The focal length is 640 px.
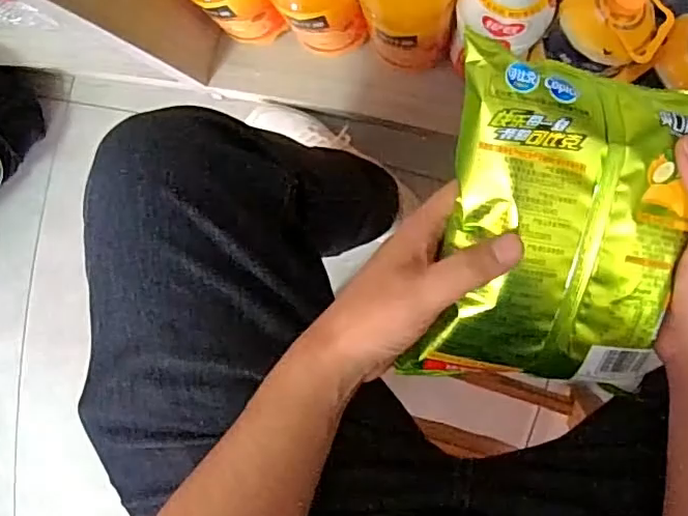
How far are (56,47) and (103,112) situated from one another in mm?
132

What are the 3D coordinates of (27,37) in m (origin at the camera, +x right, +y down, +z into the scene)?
(-0.479, -0.347, 0.840)

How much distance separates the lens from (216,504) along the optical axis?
0.31 meters

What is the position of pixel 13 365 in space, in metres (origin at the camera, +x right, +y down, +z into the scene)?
(-0.541, 0.153, 0.927)

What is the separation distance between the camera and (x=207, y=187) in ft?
1.24

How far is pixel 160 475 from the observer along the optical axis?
367 mm

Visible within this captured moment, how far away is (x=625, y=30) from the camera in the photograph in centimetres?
47.6

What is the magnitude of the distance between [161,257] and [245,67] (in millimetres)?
497

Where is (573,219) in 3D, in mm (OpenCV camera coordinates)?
(111, -21, 297)

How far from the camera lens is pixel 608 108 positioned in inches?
11.62

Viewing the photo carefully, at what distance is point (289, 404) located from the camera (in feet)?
1.07

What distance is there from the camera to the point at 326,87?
778mm

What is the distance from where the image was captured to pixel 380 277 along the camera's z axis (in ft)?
1.07

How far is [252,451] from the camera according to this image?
1.045 feet
